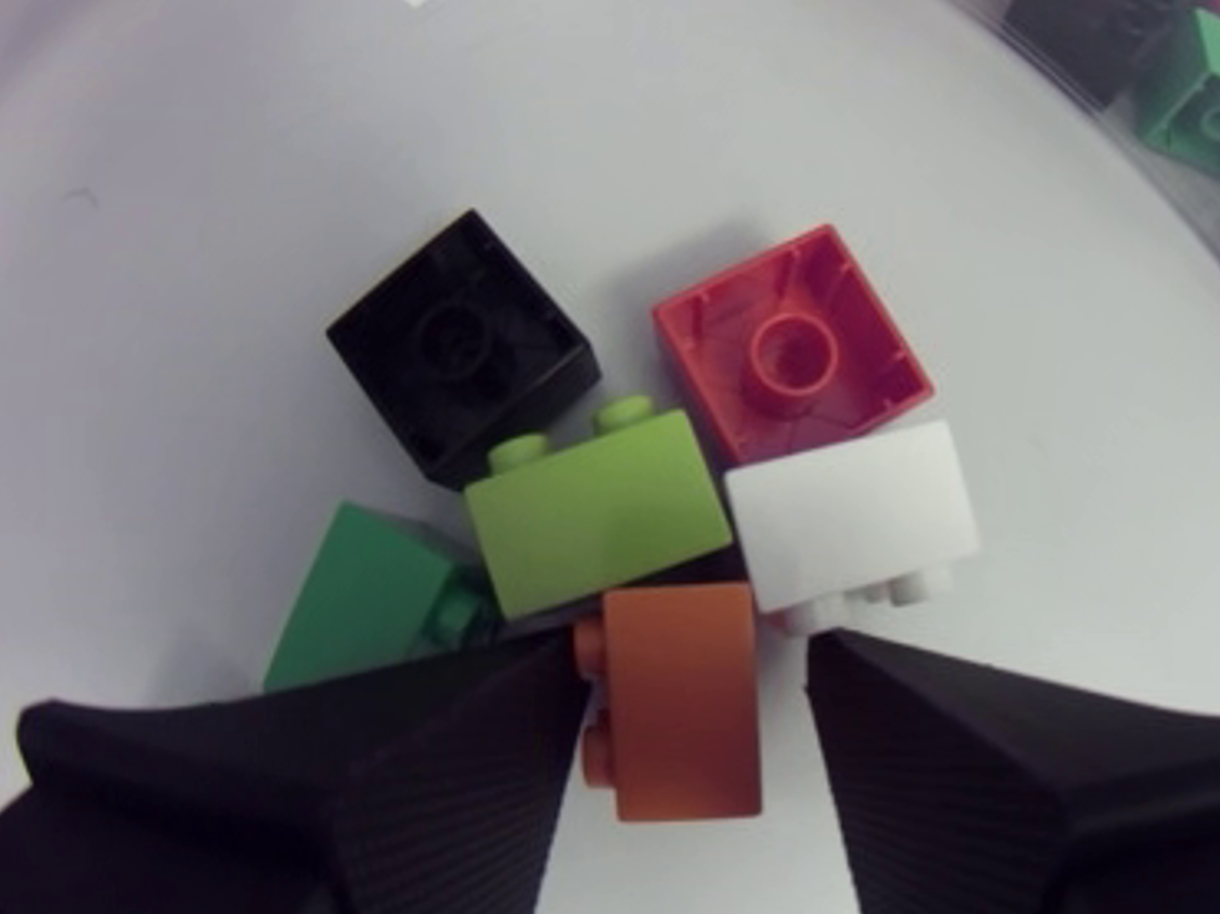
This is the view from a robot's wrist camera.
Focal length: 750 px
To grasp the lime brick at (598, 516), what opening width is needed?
Around 2.0 centimetres.
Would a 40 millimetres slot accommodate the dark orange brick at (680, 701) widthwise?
Yes.
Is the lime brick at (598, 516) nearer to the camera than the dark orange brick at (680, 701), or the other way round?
The lime brick.
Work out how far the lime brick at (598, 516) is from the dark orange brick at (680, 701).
Around 3.9 centimetres.
